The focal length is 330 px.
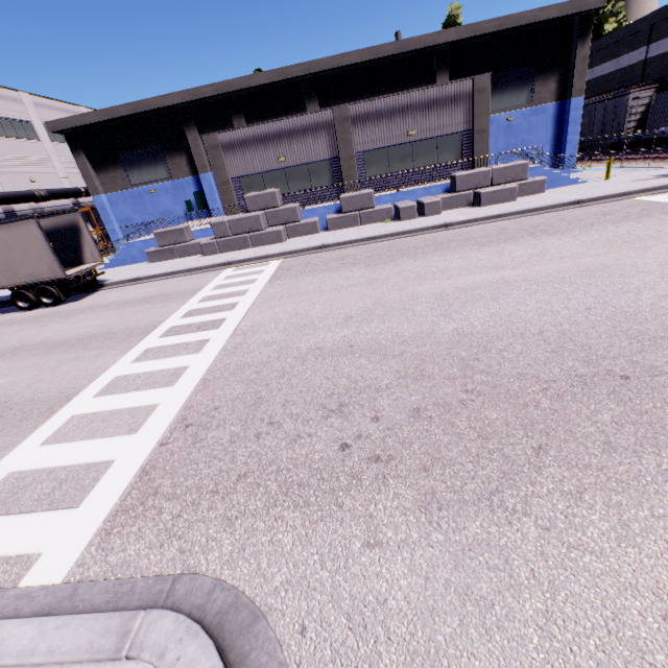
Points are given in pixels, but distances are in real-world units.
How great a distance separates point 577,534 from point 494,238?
1204 cm

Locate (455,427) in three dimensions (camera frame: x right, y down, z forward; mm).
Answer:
(1658, 1274, 4555)

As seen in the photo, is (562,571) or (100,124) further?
(100,124)

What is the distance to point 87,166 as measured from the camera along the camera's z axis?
28.3m

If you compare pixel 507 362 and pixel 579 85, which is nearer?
pixel 507 362

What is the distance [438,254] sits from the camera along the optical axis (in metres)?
12.4

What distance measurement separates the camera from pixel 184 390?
6719 mm

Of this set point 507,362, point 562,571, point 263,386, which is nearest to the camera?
point 562,571

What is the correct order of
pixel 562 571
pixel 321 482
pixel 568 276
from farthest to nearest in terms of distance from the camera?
pixel 568 276, pixel 321 482, pixel 562 571

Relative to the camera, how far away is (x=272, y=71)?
2478 cm

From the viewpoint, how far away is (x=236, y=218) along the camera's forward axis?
18.9 metres

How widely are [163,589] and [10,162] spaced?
136 ft

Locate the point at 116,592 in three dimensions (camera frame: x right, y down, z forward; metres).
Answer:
(-2.15, 2.55, 3.30)

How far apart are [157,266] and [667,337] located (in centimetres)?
2163

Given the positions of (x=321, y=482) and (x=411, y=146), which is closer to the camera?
(x=321, y=482)

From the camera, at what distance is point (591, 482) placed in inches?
139

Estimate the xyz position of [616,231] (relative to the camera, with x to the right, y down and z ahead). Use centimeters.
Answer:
(938, -342, 1110)

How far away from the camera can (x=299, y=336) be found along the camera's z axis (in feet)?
26.5

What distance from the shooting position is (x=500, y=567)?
2.97m

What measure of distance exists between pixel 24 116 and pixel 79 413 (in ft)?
135

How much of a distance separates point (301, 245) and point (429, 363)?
1296 cm

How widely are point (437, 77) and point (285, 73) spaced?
11.4 m

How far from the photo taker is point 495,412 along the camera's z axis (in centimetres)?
467
